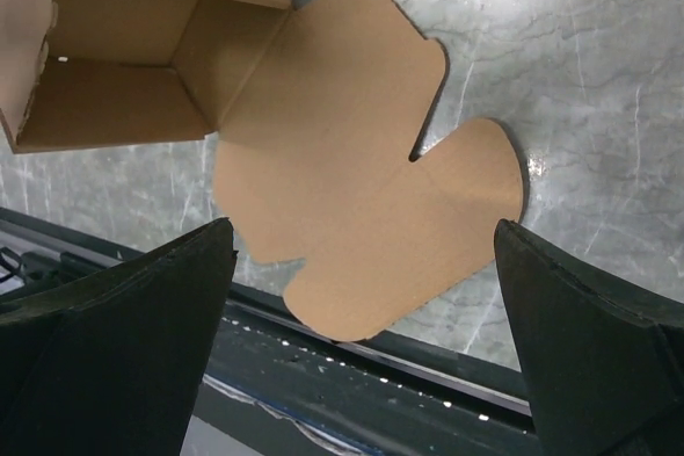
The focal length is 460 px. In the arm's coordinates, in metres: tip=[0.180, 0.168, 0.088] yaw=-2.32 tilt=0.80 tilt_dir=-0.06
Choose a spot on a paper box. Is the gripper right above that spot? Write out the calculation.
Paper box: at (151, 29)
Going straight down, the gripper lands at: (463, 173)
Error right in the picture ≈ -0.187 m
Error up in the picture ≈ 0.066 m
Picture right, in the arm's axes = (cos(yaw), sin(yaw)) = (cos(-2.32), sin(-2.32)) = (-0.681, -0.732)
Picture up, in the arm's axes = (-sin(yaw), cos(yaw)) = (0.732, -0.681)
Move = error right * picture right + error up * picture up = -0.187 * (-0.681, -0.732) + 0.066 * (0.732, -0.681) = (0.176, 0.092) m
New position = tip + move = (0.180, 0.168) + (0.176, 0.092) = (0.356, 0.260) m
Distance to move = sqrt(0.176^2 + 0.092^2) = 0.199 m
Lined up (within 0.02 m)? 0.199 >= 0.02, so no
